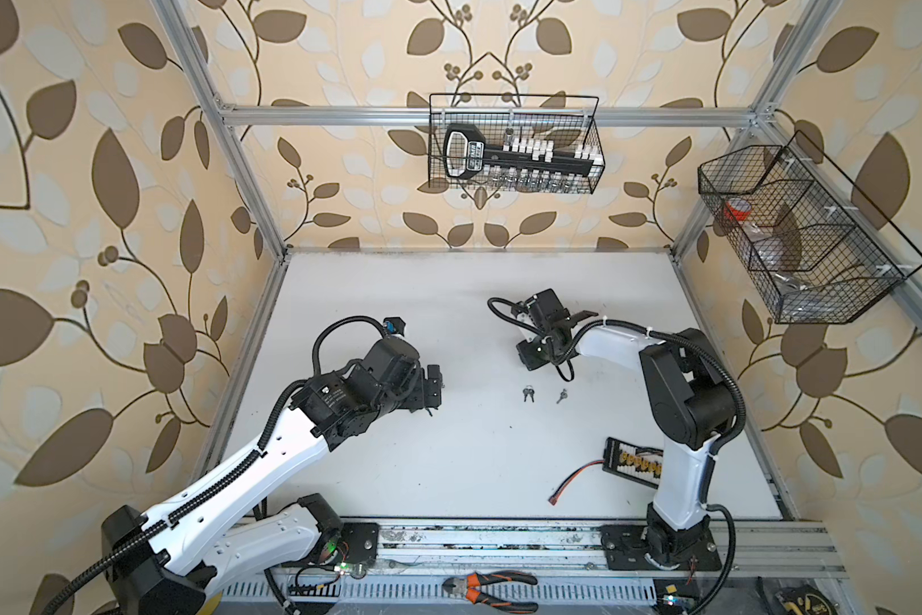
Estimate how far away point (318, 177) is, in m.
1.092
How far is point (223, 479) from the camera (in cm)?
43.0
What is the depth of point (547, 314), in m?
0.808
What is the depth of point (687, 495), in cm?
59.6
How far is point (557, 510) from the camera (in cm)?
79.7
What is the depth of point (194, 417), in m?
0.889
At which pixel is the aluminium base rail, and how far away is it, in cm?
(561, 561), 74.1 cm
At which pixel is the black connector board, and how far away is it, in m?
(636, 463), 0.828 m
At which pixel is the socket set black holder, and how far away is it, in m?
(529, 158), 0.846 m
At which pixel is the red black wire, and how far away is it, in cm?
(554, 500), 80.4 cm
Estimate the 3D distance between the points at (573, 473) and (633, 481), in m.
0.114
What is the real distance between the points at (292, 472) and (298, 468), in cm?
0.7
